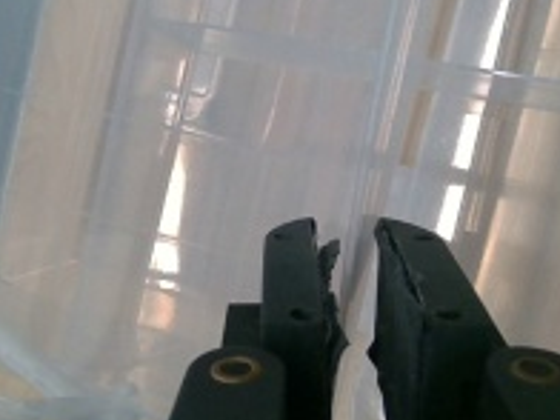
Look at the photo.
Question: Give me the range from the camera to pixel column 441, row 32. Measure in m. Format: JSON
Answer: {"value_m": 0.278}

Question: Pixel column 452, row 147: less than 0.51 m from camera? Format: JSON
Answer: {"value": true}

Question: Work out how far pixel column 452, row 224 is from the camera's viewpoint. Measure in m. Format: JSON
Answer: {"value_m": 0.269}

